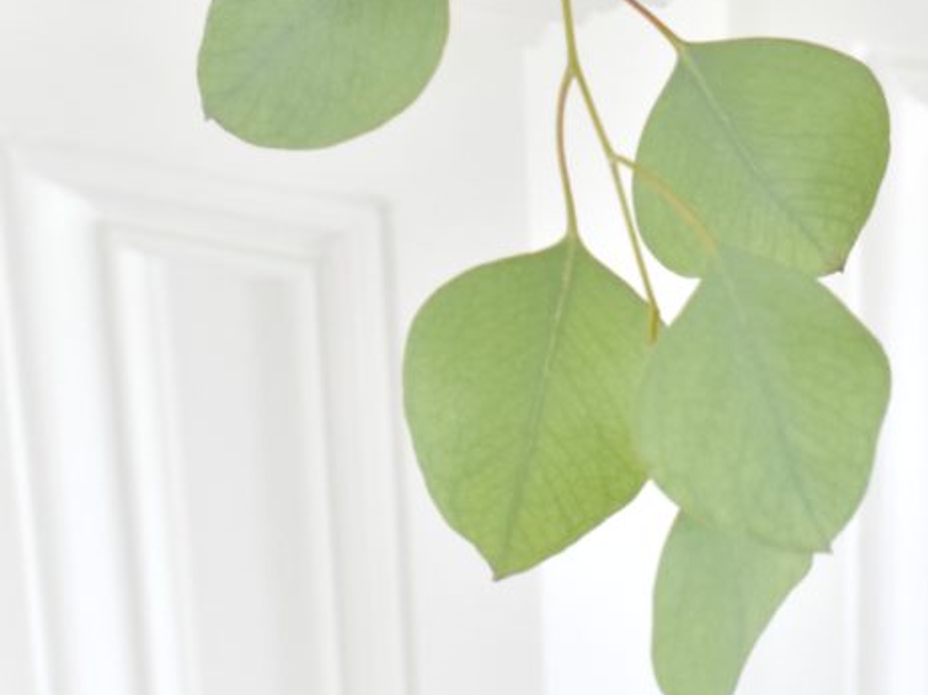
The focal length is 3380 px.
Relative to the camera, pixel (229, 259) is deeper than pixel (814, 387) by 29.9 cm.
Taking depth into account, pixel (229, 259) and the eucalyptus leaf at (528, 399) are 28.5 cm apart.
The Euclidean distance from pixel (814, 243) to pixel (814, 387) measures 3.8 cm.
